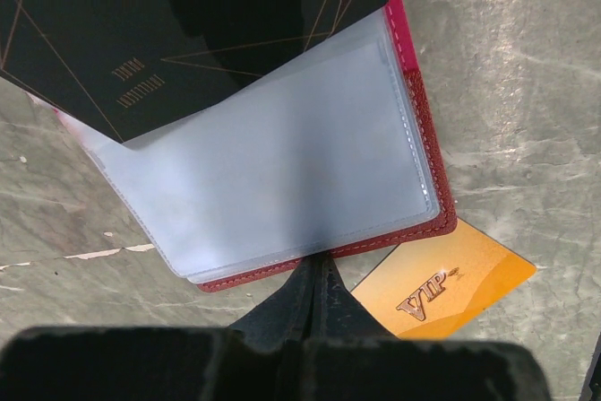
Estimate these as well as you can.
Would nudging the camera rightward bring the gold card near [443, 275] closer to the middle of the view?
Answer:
yes
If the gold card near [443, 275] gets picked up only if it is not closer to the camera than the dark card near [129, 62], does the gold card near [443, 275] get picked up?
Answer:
yes
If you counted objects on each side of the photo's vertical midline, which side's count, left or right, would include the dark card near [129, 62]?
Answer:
left
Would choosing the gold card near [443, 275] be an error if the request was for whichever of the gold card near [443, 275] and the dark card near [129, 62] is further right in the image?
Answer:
no
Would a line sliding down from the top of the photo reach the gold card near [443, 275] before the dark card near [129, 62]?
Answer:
no
